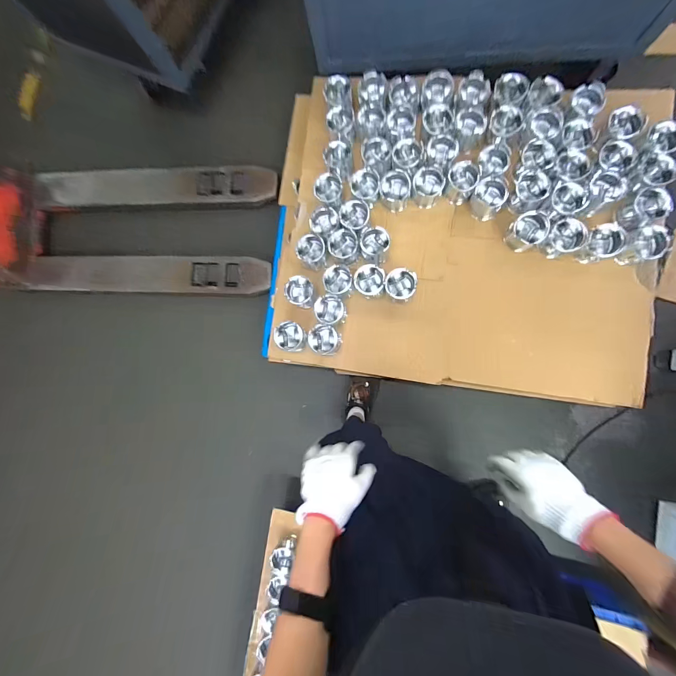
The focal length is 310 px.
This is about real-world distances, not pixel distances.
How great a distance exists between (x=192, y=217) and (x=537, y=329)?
177.6cm

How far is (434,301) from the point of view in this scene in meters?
1.030

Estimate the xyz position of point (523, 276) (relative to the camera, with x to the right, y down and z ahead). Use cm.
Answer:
(59.5, -19.9, 100.4)

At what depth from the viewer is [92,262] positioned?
125.9 cm

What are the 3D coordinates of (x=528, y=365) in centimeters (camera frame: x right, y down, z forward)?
(62.5, 9.0, 102.6)

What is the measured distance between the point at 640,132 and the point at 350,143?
0.831 metres

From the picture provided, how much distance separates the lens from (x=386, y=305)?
106.6 centimetres

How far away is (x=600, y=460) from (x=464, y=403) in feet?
1.777

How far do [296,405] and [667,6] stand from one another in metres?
1.634

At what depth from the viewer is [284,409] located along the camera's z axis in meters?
1.253

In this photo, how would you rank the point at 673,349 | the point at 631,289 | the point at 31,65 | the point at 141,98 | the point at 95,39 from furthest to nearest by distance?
the point at 31,65, the point at 141,98, the point at 95,39, the point at 673,349, the point at 631,289

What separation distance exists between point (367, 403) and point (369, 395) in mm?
34

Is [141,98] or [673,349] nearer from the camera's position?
[673,349]

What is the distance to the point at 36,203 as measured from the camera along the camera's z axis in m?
1.431

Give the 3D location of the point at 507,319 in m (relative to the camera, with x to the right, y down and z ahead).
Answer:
(0.560, -0.062, 1.032)

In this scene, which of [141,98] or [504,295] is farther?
[141,98]

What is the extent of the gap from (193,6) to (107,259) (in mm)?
991

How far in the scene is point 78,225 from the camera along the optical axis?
140.5 cm

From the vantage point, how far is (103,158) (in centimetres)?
148.6

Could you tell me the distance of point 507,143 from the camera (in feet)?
3.079

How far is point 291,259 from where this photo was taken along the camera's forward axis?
111.0 cm

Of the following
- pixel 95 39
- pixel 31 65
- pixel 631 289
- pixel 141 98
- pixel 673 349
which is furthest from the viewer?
pixel 31 65

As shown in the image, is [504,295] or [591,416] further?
[591,416]
